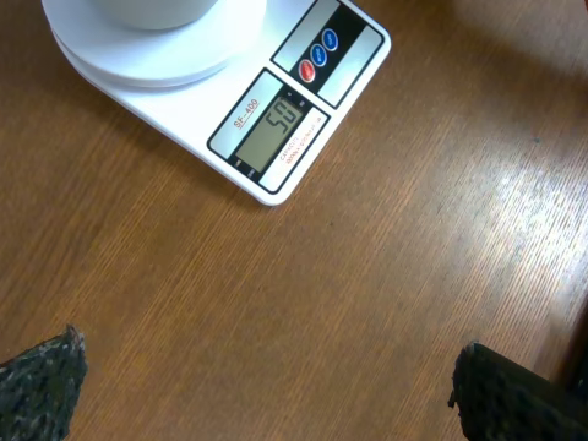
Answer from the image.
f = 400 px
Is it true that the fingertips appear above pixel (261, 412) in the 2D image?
yes
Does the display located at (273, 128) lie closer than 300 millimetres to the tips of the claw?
yes
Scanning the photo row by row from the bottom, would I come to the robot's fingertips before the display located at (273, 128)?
yes
